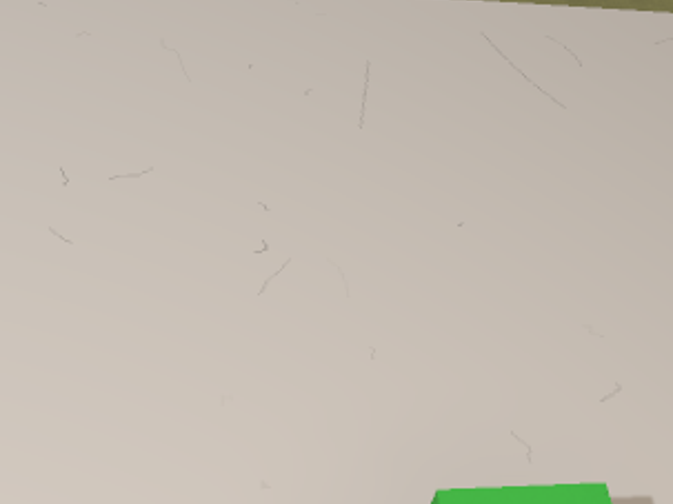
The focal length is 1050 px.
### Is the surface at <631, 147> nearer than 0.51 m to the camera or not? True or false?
True.

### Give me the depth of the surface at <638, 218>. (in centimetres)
Estimated at 26.6 cm.

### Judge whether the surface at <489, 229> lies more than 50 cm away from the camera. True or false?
False.

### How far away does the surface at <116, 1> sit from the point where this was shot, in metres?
The depth is 0.293 m.

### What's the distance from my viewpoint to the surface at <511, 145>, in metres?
Depth: 0.277 m.

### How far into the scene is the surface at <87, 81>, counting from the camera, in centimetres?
It's roughly 27.1 cm from the lens.

